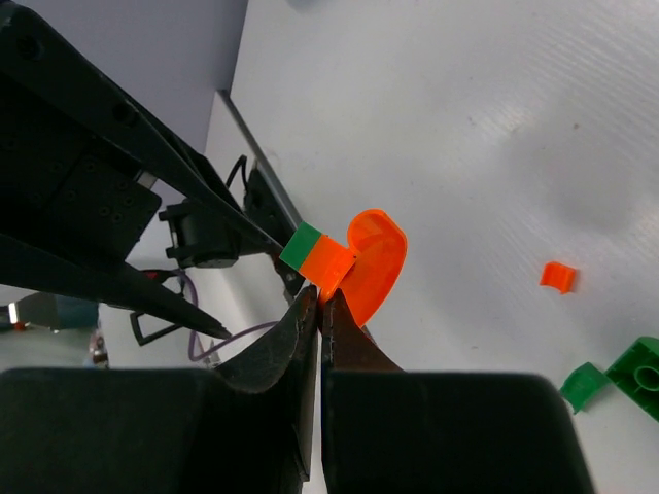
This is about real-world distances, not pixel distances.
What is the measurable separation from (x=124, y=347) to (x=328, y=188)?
233.5 cm

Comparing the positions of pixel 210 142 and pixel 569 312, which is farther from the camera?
pixel 210 142

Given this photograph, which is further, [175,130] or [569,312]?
[175,130]

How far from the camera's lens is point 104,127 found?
14.6cm

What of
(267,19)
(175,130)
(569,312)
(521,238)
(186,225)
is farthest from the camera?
(175,130)

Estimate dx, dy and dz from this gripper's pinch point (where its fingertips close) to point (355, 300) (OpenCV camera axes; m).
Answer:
(0.012, 0.000, -0.010)

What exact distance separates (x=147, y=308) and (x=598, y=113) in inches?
10.21

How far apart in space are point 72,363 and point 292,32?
2.885 meters

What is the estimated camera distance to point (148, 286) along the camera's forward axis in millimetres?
168

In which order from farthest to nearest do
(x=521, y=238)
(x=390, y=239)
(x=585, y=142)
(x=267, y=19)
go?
1. (x=267, y=19)
2. (x=521, y=238)
3. (x=585, y=142)
4. (x=390, y=239)

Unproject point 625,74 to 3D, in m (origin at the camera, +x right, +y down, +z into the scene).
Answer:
(0.158, -0.093, 0.219)

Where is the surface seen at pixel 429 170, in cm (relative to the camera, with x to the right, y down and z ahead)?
(7.8, -6.3, 34.3)

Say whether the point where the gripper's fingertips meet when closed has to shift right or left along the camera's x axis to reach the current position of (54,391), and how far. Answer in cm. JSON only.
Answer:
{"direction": "left", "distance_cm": 1.8}

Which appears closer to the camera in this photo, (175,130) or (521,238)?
(521,238)

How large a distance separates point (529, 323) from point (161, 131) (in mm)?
262

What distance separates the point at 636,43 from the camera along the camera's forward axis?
0.701ft

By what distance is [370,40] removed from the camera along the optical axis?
1.251 feet

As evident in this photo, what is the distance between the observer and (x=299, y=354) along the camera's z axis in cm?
8.5

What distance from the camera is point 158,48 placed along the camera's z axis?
61.3 centimetres

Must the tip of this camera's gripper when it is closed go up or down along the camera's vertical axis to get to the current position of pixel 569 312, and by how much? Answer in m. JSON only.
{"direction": "down", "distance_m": 0.025}

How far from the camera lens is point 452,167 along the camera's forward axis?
1.061 ft

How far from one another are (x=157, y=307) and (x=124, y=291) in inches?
0.54

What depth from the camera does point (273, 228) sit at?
56.6 centimetres

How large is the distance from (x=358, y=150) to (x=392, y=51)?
0.099 m

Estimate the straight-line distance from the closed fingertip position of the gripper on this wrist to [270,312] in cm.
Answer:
53.3

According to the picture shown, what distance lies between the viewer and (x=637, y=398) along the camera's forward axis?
0.218 metres

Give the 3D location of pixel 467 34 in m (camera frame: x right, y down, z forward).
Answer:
(0.096, -0.155, 0.295)
